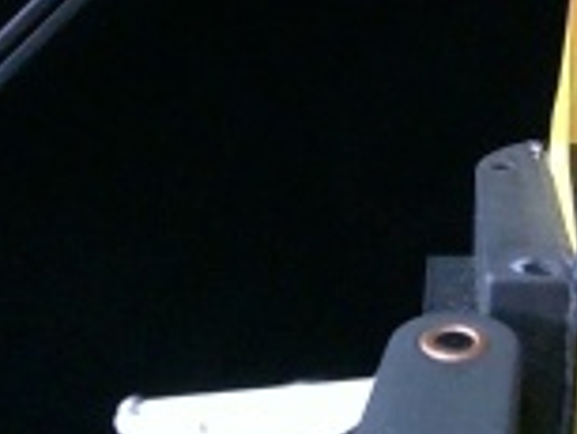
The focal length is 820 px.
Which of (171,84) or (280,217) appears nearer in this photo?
(171,84)

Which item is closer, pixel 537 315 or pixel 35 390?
pixel 537 315

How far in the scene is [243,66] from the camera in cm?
98.5

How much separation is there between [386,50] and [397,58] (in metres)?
0.018

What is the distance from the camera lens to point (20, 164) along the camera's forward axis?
3.311 ft

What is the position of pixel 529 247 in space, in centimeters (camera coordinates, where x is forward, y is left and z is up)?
(8.3, -2.5, -0.3)

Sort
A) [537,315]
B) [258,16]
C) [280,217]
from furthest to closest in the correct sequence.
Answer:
1. [280,217]
2. [258,16]
3. [537,315]

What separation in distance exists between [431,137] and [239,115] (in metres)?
0.243

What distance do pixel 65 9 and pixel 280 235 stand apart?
373mm

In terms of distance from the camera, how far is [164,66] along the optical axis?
974 mm

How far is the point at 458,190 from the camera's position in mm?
1081

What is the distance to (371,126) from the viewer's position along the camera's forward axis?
40.61 inches

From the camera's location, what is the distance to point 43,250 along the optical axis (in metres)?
1.065

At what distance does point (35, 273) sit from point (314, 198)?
343 millimetres

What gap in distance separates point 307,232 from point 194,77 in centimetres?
24.6

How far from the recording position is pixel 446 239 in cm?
110.7

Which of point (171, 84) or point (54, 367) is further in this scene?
point (54, 367)

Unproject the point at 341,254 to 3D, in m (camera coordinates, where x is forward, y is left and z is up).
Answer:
(1.102, -0.073, -0.049)

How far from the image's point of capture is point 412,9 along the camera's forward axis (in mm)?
973

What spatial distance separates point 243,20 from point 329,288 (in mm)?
375

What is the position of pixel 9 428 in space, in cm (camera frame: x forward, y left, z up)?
(118.3, 34.8, -26.9)

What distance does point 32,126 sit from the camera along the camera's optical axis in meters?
0.988

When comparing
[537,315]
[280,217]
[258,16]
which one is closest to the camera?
[537,315]
